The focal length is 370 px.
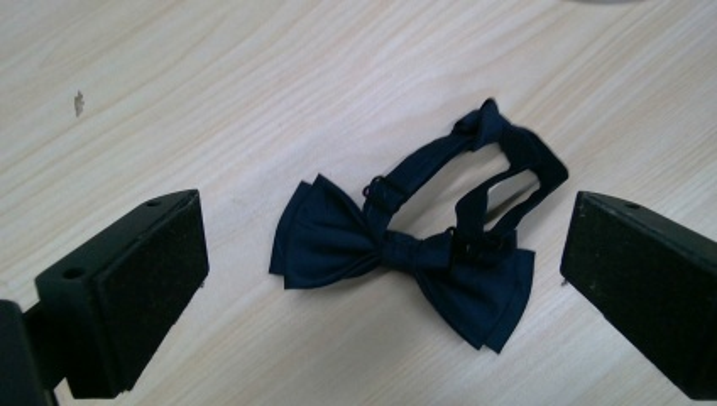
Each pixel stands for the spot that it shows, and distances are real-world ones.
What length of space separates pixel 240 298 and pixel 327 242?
0.052 metres

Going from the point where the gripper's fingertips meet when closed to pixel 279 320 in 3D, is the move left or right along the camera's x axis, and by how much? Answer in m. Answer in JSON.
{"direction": "left", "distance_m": 0.047}

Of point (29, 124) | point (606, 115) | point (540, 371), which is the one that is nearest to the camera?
point (540, 371)

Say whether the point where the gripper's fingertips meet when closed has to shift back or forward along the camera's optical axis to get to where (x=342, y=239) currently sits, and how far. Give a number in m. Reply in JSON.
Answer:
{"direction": "forward", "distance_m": 0.055}

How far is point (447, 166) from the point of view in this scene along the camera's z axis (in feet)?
0.607

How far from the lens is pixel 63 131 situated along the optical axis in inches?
8.20

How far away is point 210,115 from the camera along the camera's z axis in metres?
0.203

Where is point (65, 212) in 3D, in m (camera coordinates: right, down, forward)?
(-0.158, 0.005, 0.196)

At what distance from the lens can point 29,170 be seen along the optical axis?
0.204m

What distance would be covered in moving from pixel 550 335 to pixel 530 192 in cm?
6.7

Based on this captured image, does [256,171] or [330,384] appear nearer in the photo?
[330,384]

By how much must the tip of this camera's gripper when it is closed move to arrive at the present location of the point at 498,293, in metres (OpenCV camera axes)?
(0.051, 0.038, 0.050)

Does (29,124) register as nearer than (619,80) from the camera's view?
No

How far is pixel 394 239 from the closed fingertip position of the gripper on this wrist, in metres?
0.053

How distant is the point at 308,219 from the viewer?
0.570 feet

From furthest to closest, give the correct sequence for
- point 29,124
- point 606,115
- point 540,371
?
point 29,124 → point 606,115 → point 540,371

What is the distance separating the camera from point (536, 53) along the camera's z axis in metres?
0.196

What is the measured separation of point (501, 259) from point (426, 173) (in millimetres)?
51

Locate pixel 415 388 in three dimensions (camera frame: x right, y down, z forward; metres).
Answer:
(0.025, 0.082, 0.162)

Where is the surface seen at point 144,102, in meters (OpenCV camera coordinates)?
(-0.123, -0.058, 0.209)

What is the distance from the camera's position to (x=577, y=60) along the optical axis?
7.61 inches

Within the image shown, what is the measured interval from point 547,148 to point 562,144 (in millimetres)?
22

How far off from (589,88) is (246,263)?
0.197 m

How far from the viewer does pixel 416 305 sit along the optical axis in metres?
0.170

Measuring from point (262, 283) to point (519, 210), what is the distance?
123 millimetres

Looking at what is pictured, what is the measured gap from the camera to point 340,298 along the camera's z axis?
174 mm
